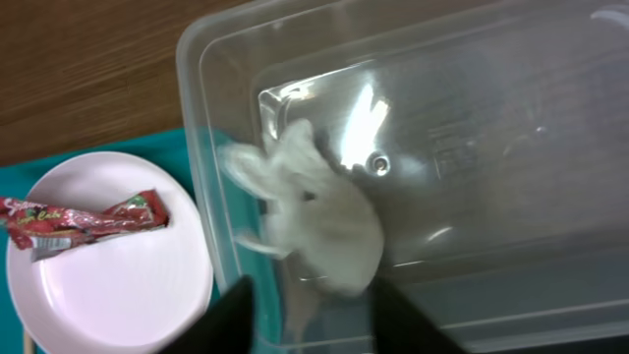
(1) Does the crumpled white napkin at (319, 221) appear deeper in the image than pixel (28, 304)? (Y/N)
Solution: N
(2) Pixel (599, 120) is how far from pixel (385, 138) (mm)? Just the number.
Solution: 150
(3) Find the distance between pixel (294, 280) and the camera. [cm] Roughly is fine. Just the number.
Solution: 26
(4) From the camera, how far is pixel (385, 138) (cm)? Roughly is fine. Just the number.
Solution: 25
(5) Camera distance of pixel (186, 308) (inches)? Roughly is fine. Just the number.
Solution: 10
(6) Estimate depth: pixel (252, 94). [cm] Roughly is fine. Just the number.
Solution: 25
